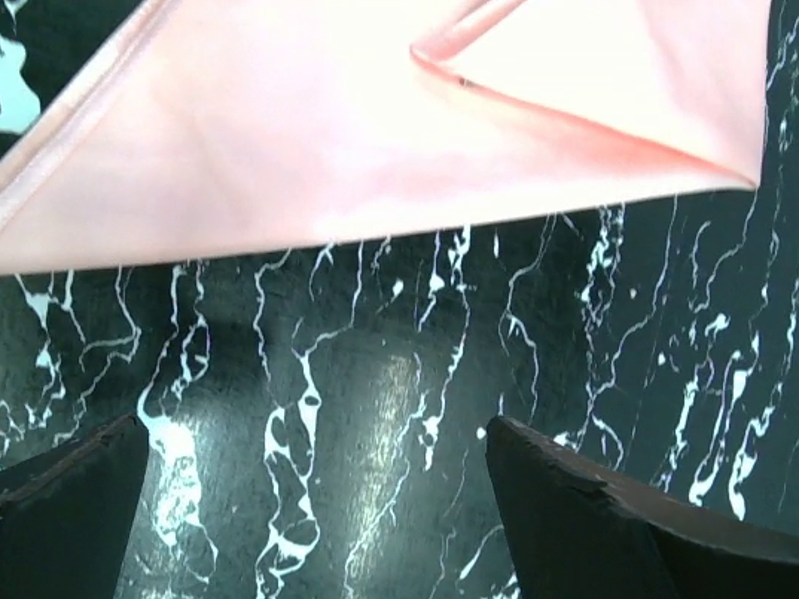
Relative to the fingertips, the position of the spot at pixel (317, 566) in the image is lower.
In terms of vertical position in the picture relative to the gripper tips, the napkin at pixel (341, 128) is further up.
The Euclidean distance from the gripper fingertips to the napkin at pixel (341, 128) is 0.148 m.
